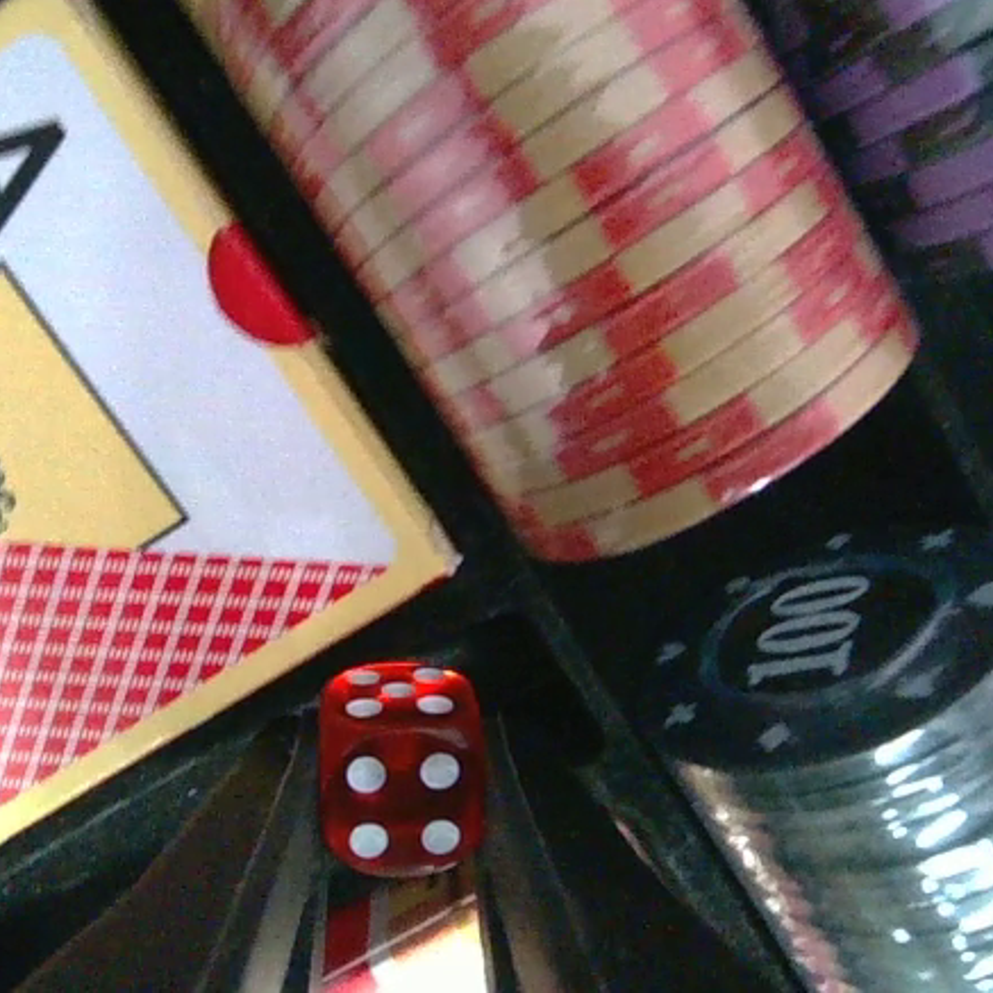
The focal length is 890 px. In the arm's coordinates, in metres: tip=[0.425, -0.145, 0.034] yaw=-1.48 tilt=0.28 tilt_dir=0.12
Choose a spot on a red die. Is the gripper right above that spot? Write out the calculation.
Red die: at (403, 789)
Spot straight below the gripper: (404, 772)
Gap right in the picture ≈ 0.000 m
Gap up in the picture ≈ 0.004 m
Picture right, in the arm's axes = (cos(yaw), sin(yaw)) = (cos(-1.48), sin(-1.48)) = (0.091, -0.996)
Picture up, in the arm's axes = (-sin(yaw), cos(yaw)) = (0.996, 0.091)
Move = gap right * picture right + gap up * picture up = 0.000 * (0.091, -0.996) + 0.004 * (0.996, 0.091) = (0.004, 0.000) m
New position = tip + move = (0.425, -0.145) + (0.004, 0.000) = (0.429, -0.145) m
Distance to move = sqrt(0.004^2 + 0.000^2) = 0.004 m
Lined up (within 0.02 m)? 0.004 < 0.02, so yes
